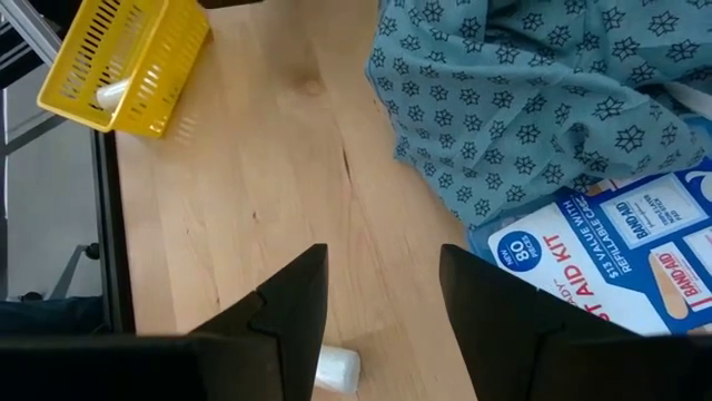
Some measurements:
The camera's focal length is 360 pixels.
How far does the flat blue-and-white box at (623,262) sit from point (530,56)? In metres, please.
Looks like 0.110 metres.
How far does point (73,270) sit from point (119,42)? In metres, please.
Looks like 1.512 metres.
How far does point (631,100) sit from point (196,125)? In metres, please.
Looks like 0.331 metres.
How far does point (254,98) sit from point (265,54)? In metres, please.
Looks like 0.044 metres.
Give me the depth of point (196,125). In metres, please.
I'd estimate 0.342 metres.
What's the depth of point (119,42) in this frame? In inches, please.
Somewhere near 14.8 inches.
